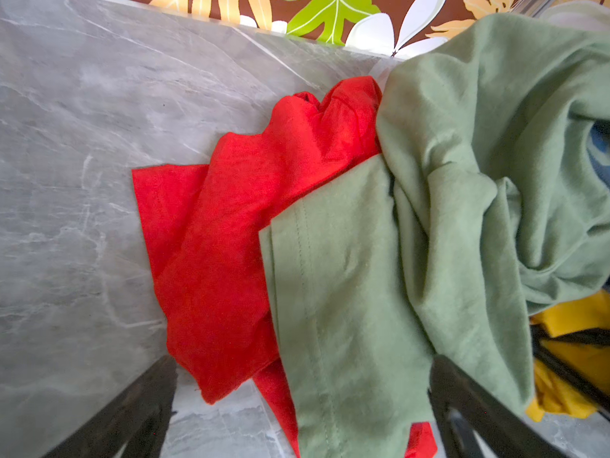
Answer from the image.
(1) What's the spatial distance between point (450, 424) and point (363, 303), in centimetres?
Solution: Somewhere around 6.4 centimetres.
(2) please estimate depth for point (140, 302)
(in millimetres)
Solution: I'd say 164 millimetres.
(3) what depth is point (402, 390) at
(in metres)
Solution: The camera is 0.135 metres from point (402, 390).
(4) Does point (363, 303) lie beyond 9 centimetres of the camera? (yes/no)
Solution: yes
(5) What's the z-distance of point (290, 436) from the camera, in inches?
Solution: Roughly 6.4 inches.
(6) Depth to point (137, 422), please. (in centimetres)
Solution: Somewhere near 7.3 centimetres.
